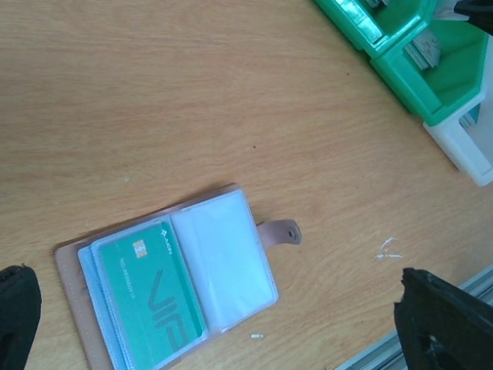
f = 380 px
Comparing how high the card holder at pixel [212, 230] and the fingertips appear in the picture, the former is higher.
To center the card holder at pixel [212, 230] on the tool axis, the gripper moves 1 centimetre to the left and 11 centimetres down.
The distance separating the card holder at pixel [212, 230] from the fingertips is 20 centimetres.
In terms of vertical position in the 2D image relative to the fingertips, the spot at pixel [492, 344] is further down.
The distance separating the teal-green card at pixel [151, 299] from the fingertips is 18 centimetres.
